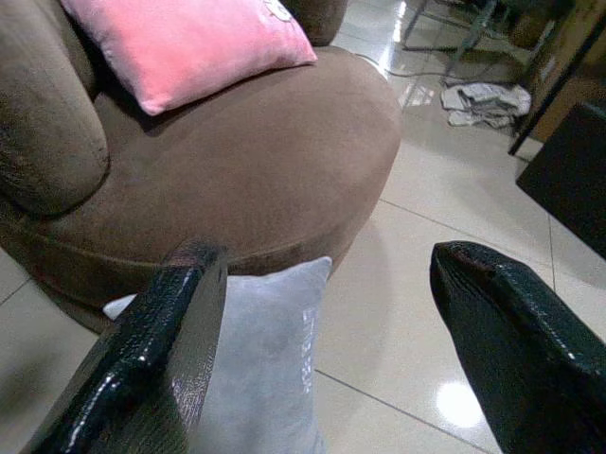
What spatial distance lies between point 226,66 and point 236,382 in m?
0.449

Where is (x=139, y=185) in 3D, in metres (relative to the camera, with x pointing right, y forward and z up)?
(-0.209, 0.498, 0.047)

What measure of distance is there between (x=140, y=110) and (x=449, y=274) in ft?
1.957

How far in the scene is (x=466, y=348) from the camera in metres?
0.086

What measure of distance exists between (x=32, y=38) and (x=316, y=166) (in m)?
0.354

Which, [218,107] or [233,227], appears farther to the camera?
[218,107]

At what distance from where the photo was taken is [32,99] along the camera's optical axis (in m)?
0.382

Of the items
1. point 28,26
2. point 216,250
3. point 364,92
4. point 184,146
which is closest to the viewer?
point 216,250

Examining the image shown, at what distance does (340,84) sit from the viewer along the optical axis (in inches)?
28.70

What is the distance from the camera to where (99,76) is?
599 mm

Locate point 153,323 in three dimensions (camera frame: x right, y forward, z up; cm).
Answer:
(-2.4, 6.2, -1.6)

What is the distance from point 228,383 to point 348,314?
439mm

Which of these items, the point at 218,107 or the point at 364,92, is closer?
the point at 218,107

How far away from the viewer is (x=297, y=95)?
2.166 ft

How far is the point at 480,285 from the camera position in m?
0.077

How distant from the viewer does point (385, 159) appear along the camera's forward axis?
65.6 cm

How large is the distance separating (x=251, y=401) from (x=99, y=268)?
0.248m

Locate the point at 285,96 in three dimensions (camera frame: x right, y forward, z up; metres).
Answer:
(-0.028, 0.649, 0.212)

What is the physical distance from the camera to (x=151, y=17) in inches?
20.43

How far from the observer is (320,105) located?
65.3cm

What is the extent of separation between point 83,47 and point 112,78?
0.059m

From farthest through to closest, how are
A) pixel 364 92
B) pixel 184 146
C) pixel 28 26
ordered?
pixel 364 92 → pixel 184 146 → pixel 28 26

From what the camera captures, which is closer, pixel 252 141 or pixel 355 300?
pixel 252 141
